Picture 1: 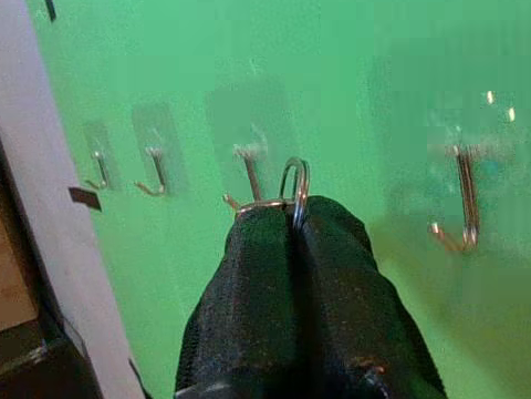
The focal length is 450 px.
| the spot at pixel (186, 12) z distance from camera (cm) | 16.6 |
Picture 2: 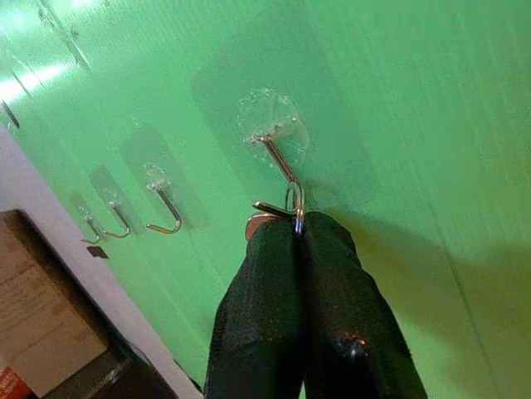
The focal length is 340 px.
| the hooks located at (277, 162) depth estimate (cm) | 9.9 |
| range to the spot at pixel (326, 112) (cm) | 8.2 |
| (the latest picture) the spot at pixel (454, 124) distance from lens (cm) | 6.6 |
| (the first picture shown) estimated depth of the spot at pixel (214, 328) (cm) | 6.3 |
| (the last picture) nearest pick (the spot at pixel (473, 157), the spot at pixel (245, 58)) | spot at pixel (473, 157) |
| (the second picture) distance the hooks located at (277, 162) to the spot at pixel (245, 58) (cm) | 3.0 |
